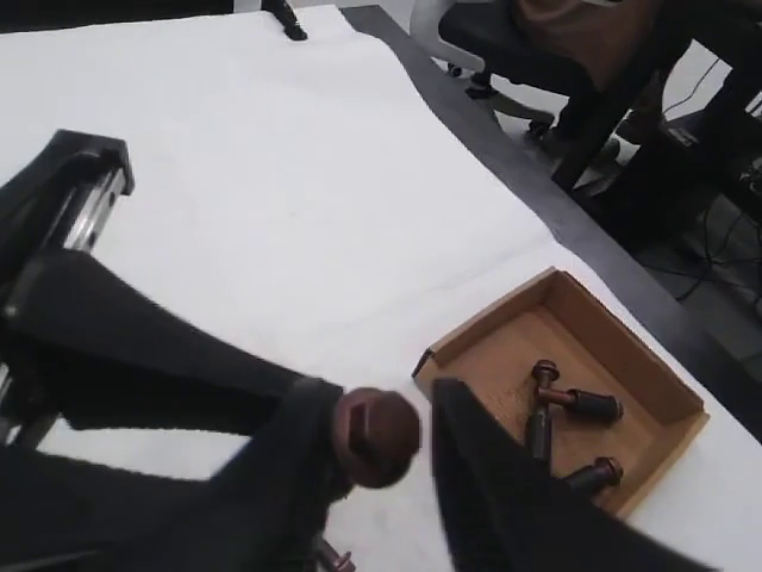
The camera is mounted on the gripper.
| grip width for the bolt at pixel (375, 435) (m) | 0.02 |
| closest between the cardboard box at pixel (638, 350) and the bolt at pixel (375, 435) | bolt |
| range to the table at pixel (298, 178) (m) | 0.52 |
